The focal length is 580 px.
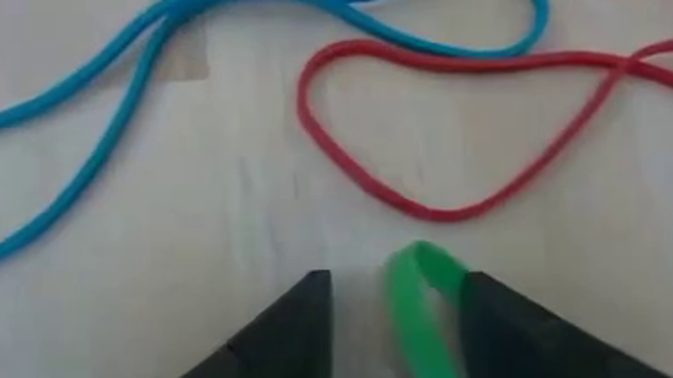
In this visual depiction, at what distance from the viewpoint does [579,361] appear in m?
0.07

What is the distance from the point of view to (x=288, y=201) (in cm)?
9.4

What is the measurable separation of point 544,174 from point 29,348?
0.09m

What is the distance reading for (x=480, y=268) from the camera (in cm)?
9.4

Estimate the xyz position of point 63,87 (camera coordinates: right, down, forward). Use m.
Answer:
(-0.046, -0.017, 0.097)

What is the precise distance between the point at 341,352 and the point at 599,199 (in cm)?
5.1

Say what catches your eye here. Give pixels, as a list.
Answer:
- green band (434, 338)

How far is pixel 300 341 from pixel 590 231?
5.4 centimetres

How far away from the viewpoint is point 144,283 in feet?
0.30

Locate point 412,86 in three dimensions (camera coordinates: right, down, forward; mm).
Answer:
(13, -18, 99)

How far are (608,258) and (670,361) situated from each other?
0.065 feet

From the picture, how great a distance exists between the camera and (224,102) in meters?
0.10

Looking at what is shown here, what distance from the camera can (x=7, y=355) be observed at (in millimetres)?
87

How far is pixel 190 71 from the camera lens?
0.10m

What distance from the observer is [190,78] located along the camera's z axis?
97 millimetres
